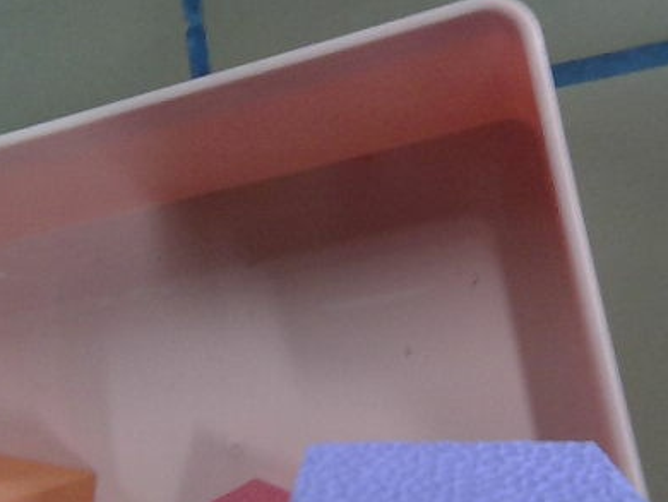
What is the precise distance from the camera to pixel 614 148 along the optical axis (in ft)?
0.992

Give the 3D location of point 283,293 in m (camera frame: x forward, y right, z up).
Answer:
(0.341, -0.021, -0.018)

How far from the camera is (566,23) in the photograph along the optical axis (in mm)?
312

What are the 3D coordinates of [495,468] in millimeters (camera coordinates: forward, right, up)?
(115, 24, -32)

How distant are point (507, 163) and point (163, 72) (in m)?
0.167

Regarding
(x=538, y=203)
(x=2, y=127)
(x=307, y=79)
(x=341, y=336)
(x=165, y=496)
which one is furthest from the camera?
(x=2, y=127)

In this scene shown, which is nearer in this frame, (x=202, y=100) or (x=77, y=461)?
(x=202, y=100)

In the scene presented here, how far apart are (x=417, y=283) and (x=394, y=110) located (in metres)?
0.077

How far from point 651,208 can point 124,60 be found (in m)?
0.247

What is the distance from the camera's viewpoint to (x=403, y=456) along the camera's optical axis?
12.0 cm

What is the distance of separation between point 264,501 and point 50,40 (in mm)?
241

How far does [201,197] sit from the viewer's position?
0.357 m

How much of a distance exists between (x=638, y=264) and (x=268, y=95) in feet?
0.512

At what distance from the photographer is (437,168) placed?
321 mm

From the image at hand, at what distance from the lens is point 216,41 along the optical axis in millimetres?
363

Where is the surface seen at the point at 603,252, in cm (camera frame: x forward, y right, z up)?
(30.1, 10.5, -0.1)

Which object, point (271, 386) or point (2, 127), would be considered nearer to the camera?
point (271, 386)

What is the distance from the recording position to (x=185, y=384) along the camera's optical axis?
0.354 metres

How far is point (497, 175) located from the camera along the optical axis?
1.027 ft

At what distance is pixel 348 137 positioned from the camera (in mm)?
304

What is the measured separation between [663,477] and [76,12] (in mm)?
334

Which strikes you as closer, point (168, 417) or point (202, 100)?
point (202, 100)

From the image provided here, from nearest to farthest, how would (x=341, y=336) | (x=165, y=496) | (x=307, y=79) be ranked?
(x=307, y=79), (x=341, y=336), (x=165, y=496)
